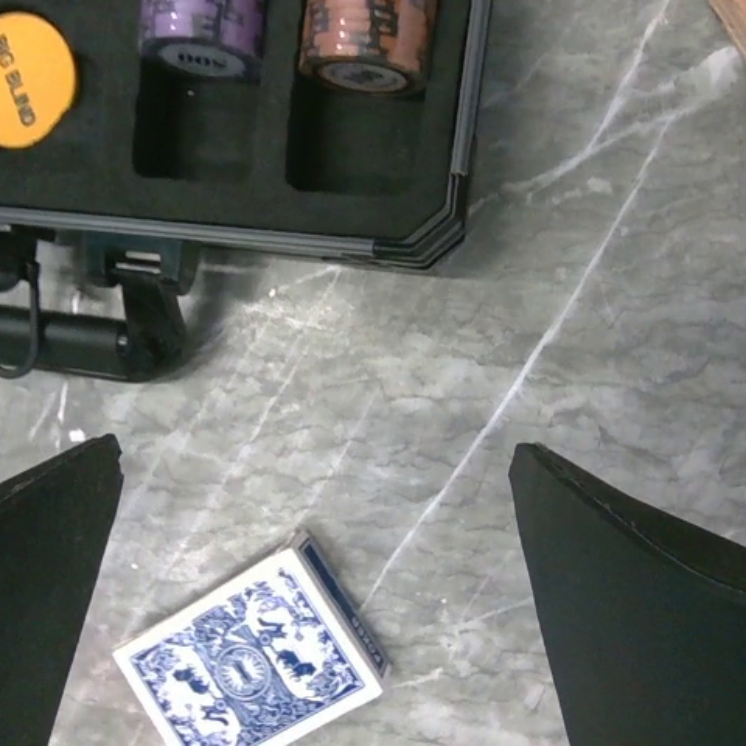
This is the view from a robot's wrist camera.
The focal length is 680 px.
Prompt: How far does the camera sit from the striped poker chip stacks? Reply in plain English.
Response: It's about 19.7 cm away.

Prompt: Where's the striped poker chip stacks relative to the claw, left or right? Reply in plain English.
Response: My answer: left.

